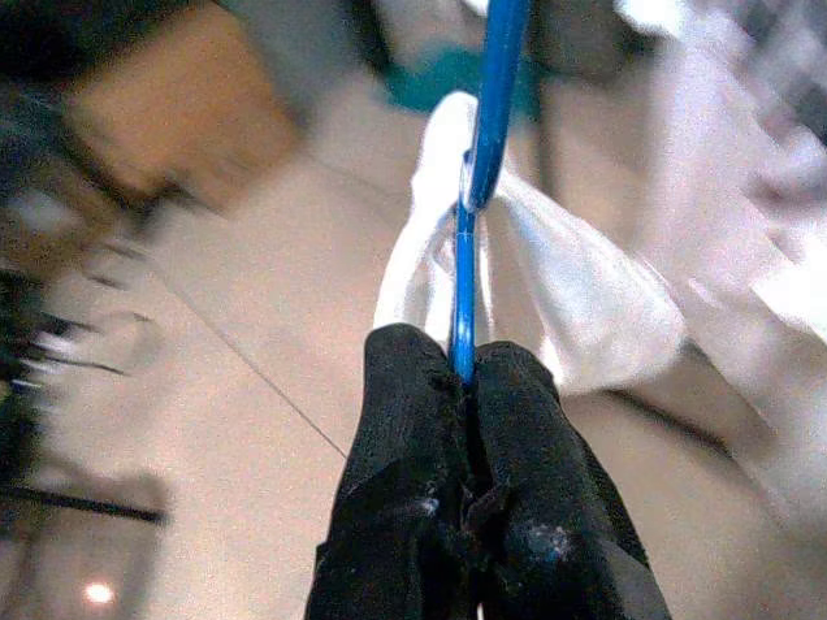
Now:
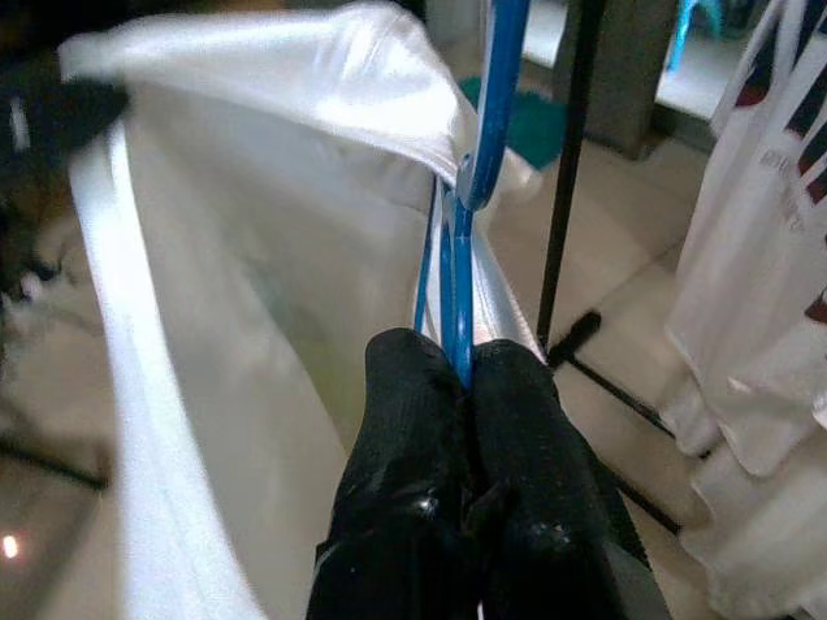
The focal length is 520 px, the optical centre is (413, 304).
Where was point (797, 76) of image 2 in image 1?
out of view
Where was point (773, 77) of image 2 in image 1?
out of view
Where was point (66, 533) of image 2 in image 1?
[138, 567]
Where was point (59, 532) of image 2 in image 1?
[131, 567]
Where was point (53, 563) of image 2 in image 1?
[133, 596]
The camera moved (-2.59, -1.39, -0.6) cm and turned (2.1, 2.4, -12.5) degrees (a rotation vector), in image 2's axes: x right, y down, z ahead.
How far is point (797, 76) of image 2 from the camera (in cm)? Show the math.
Match in image 1: out of view, so can't triangulate
Estimated depth ≈ 43.6 cm
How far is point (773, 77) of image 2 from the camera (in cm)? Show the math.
Match in image 1: out of view, so can't triangulate
Estimated depth ≈ 47.2 cm
